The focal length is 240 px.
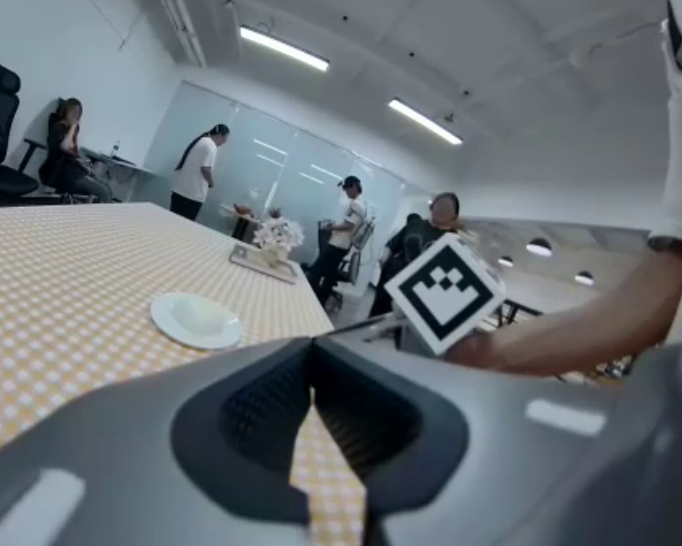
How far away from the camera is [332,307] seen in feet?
10.877

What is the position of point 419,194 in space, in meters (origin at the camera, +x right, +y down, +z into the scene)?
(1.447, -1.366, 4.219)

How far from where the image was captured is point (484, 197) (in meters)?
3.878

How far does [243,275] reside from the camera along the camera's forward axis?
698mm

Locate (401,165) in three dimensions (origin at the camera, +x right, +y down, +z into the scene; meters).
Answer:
(1.105, -1.830, 3.972)

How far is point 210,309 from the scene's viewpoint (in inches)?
16.94

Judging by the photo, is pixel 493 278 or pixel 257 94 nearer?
pixel 493 278

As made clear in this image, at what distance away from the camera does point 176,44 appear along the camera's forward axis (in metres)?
2.017

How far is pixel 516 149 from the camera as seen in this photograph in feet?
10.922

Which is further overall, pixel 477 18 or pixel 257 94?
pixel 257 94

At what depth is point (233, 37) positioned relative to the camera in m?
2.361

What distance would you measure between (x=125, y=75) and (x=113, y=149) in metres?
0.937

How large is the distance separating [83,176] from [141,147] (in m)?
1.633

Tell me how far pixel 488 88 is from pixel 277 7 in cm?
300.0

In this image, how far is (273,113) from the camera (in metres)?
3.070

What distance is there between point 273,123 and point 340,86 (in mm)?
1310

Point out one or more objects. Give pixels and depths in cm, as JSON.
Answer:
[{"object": "plate", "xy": [199, 322], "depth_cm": 37.9}]

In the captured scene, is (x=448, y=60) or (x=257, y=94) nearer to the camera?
(x=448, y=60)
